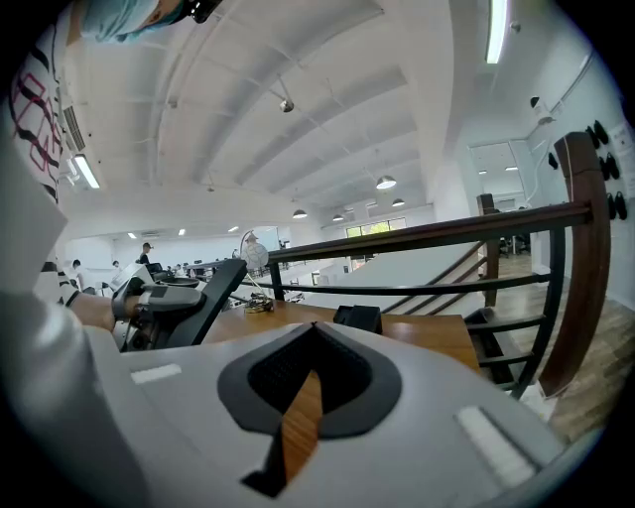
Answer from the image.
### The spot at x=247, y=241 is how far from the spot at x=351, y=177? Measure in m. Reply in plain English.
As the crow flies, the spot at x=351, y=177 to the spot at x=247, y=241 is 6.00 m.

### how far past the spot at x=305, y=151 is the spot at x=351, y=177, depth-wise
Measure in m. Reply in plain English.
Behind the spot at x=305, y=151, at a greater camera distance, sits the spot at x=351, y=177, by 1.51 m.

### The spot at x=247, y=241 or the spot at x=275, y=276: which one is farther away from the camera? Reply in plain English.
Of the spot at x=247, y=241 and the spot at x=275, y=276, the one farther from the camera is the spot at x=275, y=276.

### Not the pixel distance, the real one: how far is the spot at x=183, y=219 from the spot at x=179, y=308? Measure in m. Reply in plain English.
The distance separating the spot at x=183, y=219 and the spot at x=179, y=308 is roughly 6.11 m.

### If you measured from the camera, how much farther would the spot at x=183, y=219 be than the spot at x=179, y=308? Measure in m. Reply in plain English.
The spot at x=183, y=219 is farther from the camera than the spot at x=179, y=308 by 4.03 m.

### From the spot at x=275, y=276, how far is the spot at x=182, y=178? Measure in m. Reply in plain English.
The distance from the spot at x=275, y=276 to the spot at x=182, y=178 is 5.62 m.

